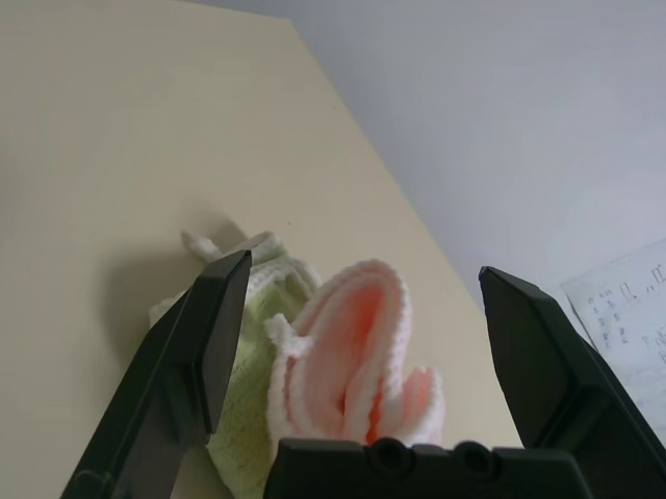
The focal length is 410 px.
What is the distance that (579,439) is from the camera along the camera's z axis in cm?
8.1

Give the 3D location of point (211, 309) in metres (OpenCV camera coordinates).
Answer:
(-0.026, 0.012, 0.088)

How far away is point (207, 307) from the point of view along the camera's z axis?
0.292ft

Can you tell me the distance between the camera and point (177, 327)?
8.3 centimetres

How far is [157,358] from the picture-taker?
7.6cm

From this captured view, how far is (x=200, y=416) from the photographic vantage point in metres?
0.084

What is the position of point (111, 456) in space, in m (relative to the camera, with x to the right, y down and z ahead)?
(-0.032, 0.029, 0.059)

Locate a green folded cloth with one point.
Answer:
(245, 417)

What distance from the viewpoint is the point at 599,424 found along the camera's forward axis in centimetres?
7.6

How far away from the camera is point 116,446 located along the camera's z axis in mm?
60

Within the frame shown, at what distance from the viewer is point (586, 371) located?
3.06 inches
